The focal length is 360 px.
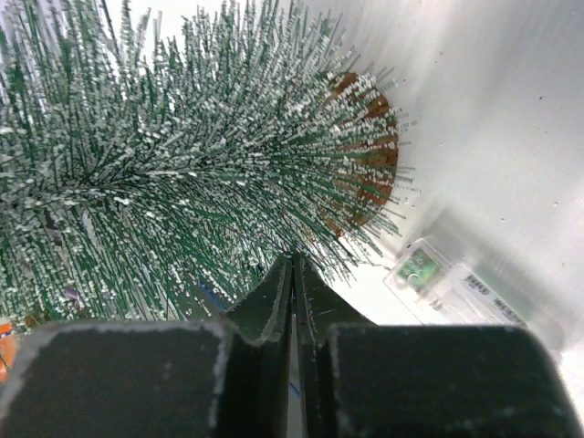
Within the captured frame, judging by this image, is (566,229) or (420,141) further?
(420,141)

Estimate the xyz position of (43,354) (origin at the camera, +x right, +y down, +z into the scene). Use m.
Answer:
(-0.024, 0.012, 0.033)

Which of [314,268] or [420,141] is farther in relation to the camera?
[420,141]

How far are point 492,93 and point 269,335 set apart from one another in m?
0.15

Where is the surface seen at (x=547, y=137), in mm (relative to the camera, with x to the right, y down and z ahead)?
(102, -34, 142)

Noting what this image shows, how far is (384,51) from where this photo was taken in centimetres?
18.6

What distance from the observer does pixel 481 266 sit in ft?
0.55

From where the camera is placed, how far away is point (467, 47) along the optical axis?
6.20 inches

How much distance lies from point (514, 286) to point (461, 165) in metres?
0.06

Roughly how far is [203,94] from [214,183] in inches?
1.38

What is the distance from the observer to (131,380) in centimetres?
3.1

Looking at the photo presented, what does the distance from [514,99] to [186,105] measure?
13.5 centimetres

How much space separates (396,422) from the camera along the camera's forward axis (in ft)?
0.10

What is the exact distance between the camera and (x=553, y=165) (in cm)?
14.3

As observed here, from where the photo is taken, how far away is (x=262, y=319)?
82mm

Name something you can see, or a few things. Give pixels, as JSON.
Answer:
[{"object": "clear box", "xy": [452, 283]}]

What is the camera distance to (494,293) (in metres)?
0.17

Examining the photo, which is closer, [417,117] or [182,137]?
[182,137]
